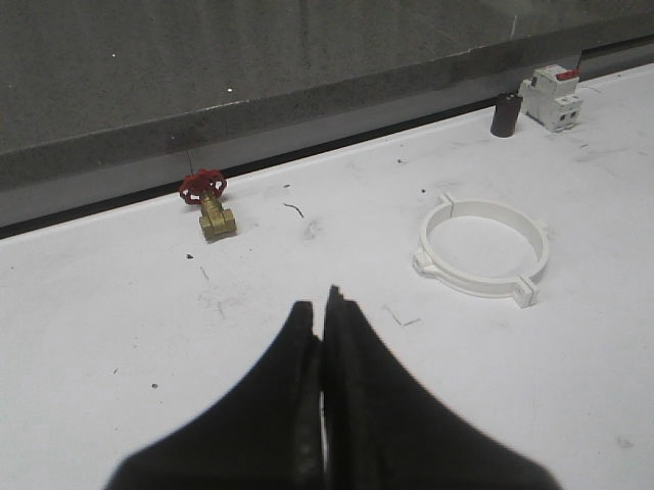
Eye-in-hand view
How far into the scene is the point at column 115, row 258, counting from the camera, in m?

Roughly 0.504 m

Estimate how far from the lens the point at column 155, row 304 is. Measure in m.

Roughly 0.459 m

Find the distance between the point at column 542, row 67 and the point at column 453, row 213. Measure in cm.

Roughly 31.8 cm

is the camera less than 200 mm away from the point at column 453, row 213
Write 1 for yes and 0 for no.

0

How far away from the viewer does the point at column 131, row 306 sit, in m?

Roughly 0.457 m

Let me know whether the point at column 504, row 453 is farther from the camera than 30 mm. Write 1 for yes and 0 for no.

1

